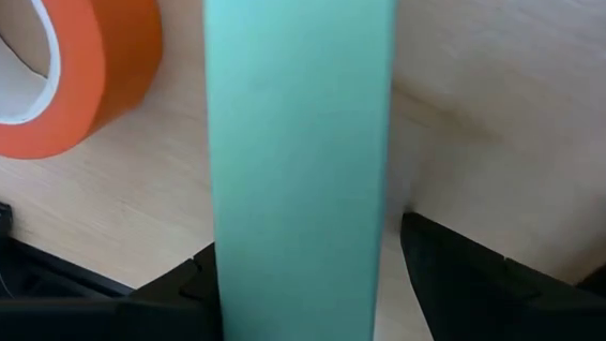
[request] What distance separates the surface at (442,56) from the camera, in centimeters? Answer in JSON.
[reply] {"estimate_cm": 8.3}
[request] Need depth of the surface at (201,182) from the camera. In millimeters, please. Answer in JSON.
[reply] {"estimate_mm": 112}
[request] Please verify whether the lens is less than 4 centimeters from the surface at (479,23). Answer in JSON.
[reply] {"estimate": false}
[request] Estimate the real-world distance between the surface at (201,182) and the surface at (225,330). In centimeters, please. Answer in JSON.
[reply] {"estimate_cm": 5.8}
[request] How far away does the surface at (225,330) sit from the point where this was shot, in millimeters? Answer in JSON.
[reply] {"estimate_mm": 64}
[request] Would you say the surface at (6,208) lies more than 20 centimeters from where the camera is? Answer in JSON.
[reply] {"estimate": false}
